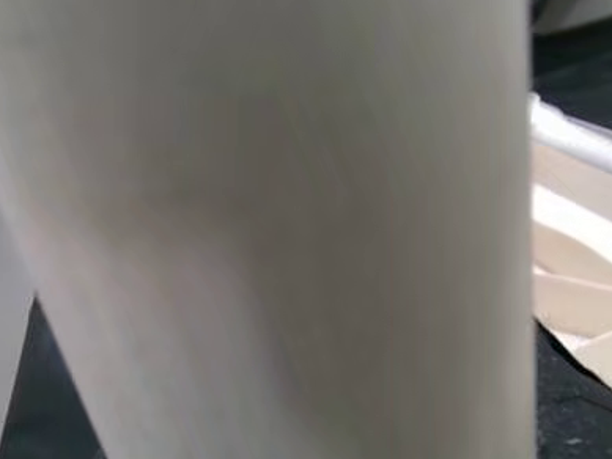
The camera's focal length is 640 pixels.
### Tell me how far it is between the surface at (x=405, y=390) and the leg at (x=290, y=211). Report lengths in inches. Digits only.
0.8

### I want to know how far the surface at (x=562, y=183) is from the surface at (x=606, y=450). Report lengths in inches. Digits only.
19.1

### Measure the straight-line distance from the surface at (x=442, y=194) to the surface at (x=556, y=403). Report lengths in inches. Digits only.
1.3

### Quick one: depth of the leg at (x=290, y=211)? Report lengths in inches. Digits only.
2.0

